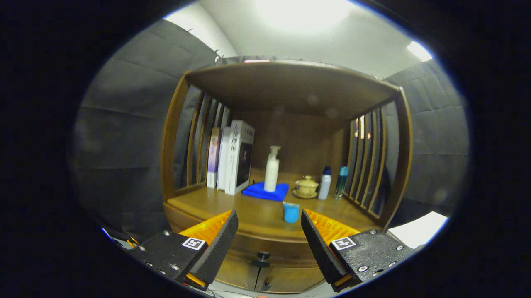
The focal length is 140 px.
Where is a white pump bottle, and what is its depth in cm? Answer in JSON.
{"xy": [272, 169], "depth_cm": 45.5}
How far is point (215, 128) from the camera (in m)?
0.432
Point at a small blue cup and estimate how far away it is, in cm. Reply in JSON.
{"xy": [291, 212], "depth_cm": 27.6}
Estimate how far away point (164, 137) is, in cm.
23.8
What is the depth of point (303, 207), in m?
0.364
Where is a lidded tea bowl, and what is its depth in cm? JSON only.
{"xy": [306, 187], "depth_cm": 42.1}
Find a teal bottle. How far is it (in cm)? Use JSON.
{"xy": [341, 177], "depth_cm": 43.4}
